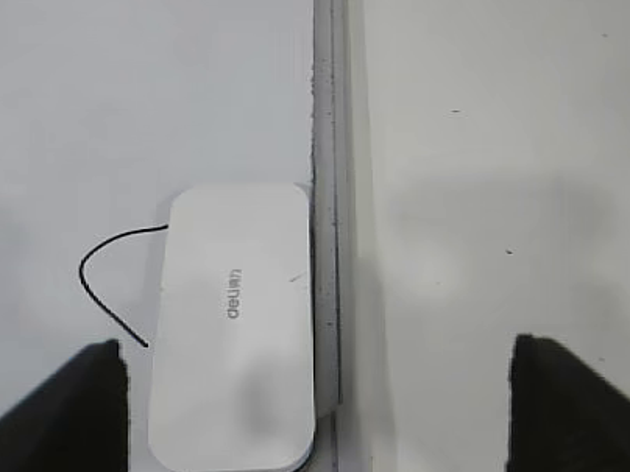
- What is the depth value of the point located at (237, 332)? Roughly is fine.
- The point located at (237, 332) sits 12 inches from the camera.
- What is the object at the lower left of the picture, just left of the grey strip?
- It is a flat white item with a grey deli logo on it.
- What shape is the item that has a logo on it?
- A rectangle with rounded corners
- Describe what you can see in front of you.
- A flat white deli-branded item with a thin black curved line beside it lies on a pale surface next to a long grey strip, with dark gripper tips at the bottom corners.
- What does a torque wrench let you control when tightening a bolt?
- It lets you control how much turning force is applied to the bolt.
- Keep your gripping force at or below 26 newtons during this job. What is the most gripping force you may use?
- You may use at most 26 newtons.
